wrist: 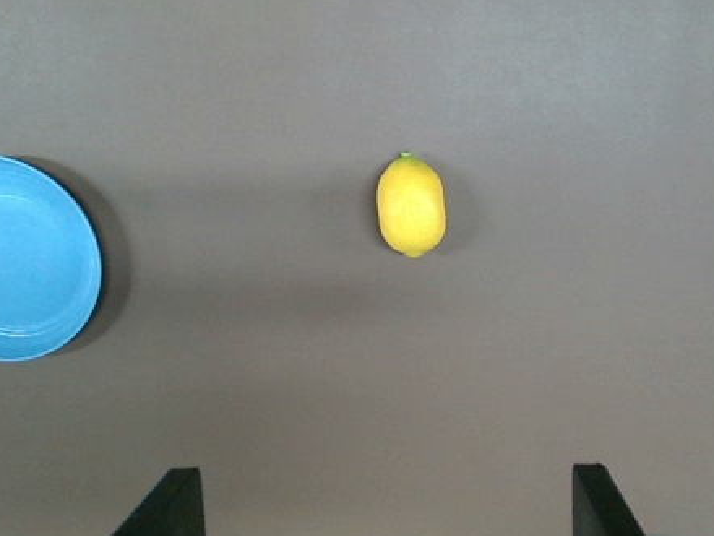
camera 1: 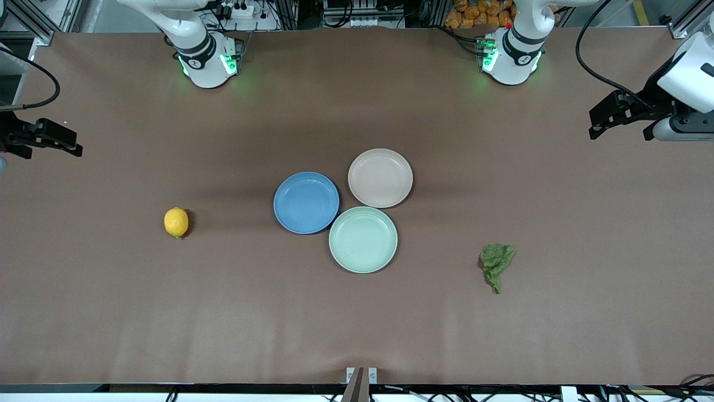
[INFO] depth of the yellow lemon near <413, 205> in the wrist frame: 54 cm.
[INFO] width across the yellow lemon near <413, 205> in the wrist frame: 6 cm.
